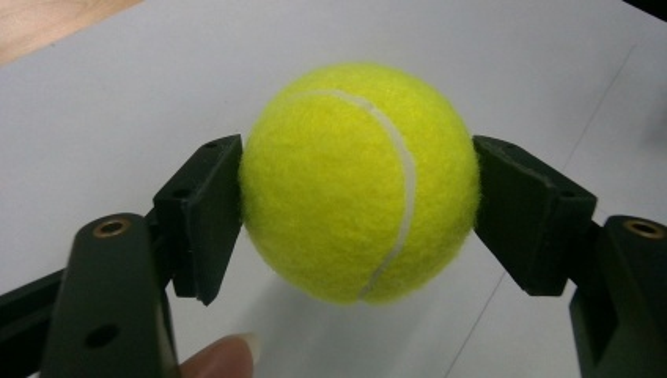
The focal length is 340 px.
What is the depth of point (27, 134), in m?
0.185
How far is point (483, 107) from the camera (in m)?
0.238
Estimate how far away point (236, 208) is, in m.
0.101
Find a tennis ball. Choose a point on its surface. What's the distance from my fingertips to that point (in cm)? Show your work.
Where the fingertips would meet: at (348, 174), depth ≈ 10.8 cm
Tennis ball: at (359, 177), depth ≈ 8.0 cm
Forward = object depth − fingertip depth = 8.0 − 10.8 = -2.8 cm
Right of the fingertips ≈ 0.1 cm
Down from the fingertips ≈ 0.2 cm
Distance = √(forward² + right² + down²) = √((-2.8)² + 0.1² + 0.2²) = 2.8 cm
